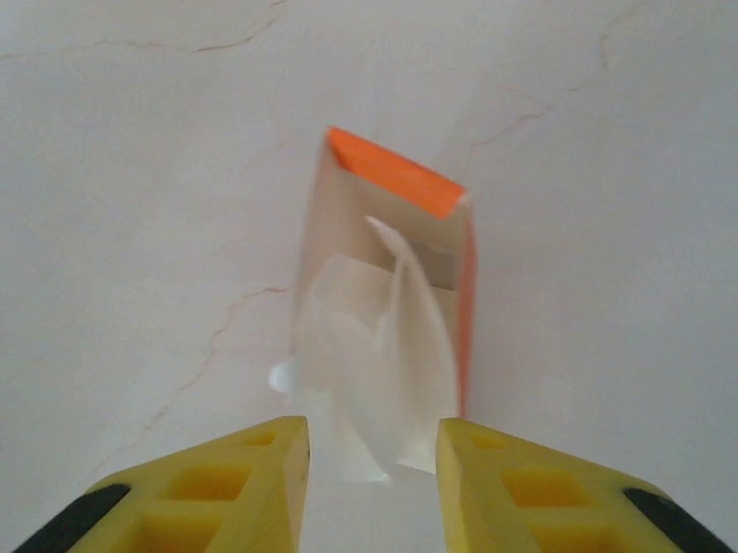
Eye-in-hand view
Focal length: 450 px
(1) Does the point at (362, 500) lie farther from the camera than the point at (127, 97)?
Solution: No.
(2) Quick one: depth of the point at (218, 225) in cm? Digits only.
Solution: 28.3
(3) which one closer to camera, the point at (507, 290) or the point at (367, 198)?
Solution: point at (367, 198)
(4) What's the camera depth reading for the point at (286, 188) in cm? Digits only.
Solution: 28.4
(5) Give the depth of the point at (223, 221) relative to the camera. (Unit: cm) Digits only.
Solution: 28.3
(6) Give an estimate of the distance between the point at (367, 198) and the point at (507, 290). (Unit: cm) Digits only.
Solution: 14.1
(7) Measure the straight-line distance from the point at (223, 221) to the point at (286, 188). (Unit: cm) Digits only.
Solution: 4.5
